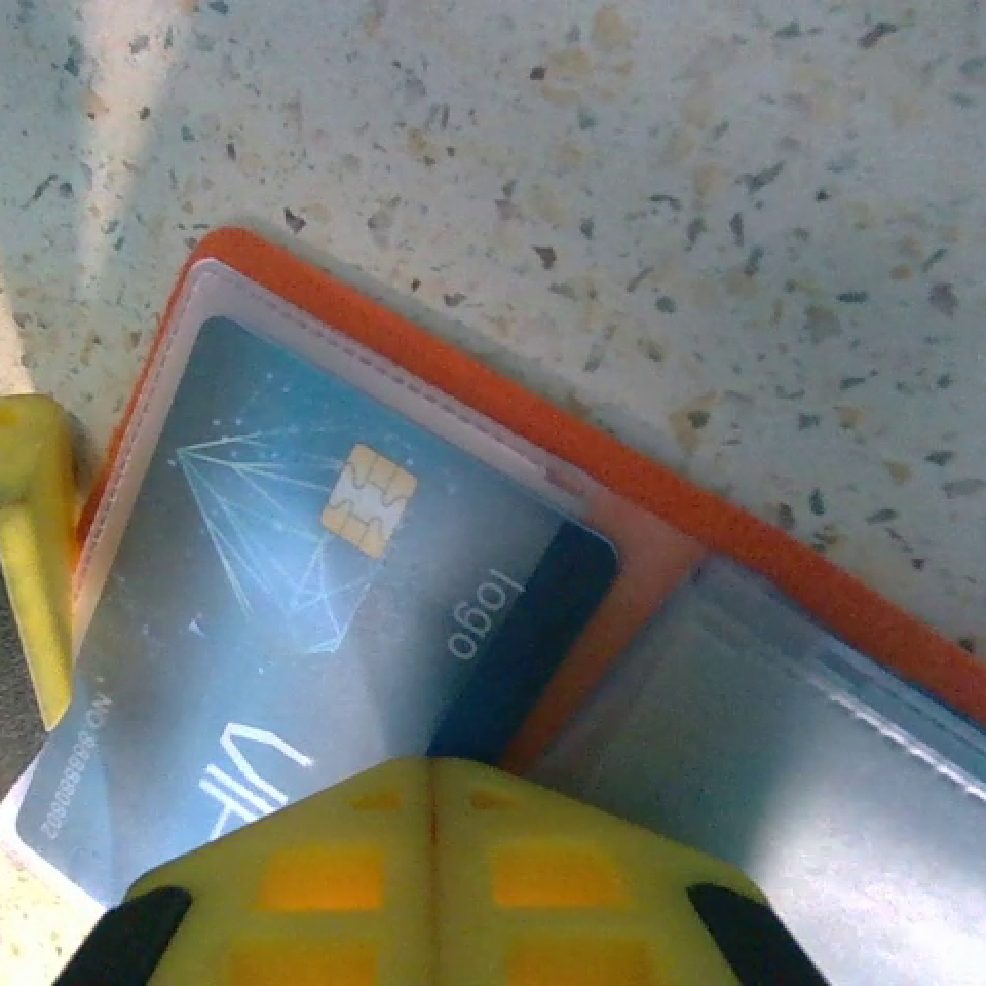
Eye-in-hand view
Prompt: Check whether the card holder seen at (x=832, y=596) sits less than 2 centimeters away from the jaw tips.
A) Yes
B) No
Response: B

